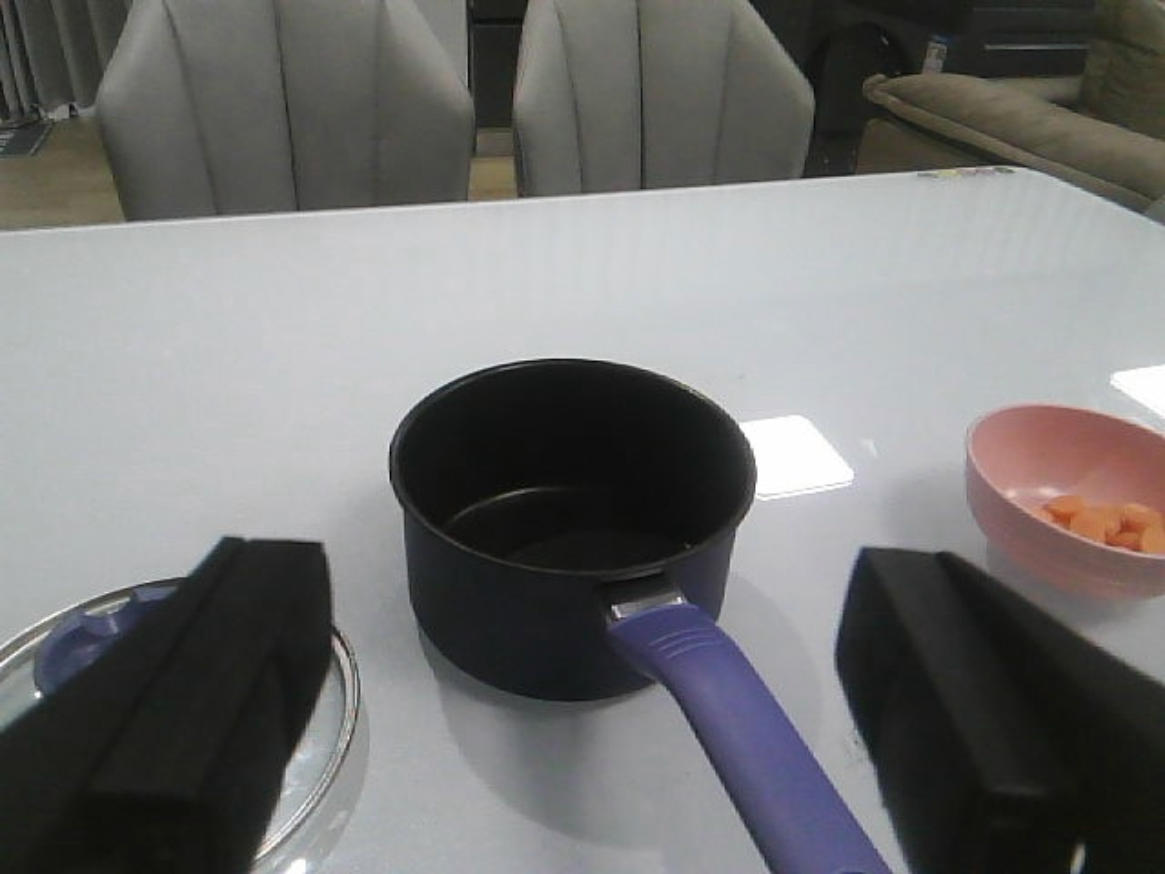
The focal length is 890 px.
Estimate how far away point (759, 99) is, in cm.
137.8
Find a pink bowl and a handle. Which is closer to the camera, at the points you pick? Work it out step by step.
Pink bowl: pixel (1029, 454), depth ≈ 52.7 cm
Handle: pixel (803, 827), depth ≈ 24.9 cm
Depths: 24.9 < 52.7
Answer: handle
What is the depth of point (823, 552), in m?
0.492
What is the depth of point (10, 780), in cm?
6.7
